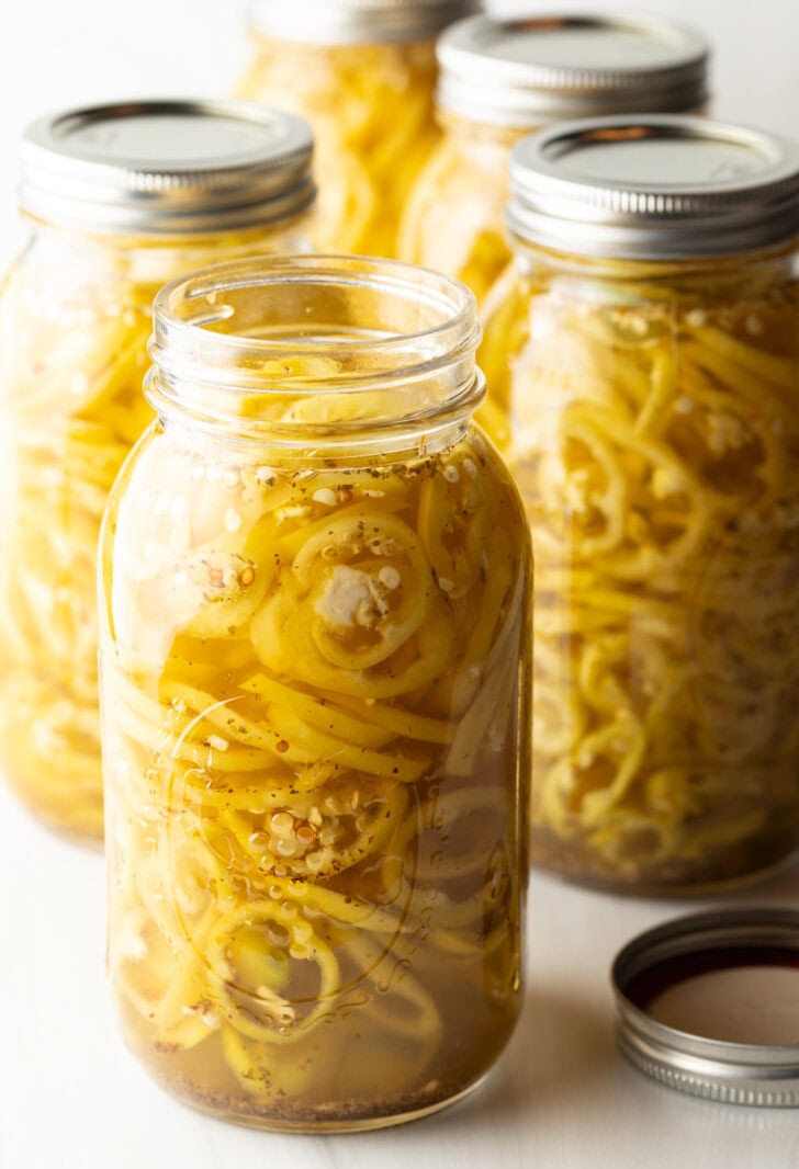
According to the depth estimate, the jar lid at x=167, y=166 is 71.3 cm from the camera.
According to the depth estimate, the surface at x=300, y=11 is 87.1 cm from the camera.
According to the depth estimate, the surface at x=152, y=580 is 62.4 cm from the camera.
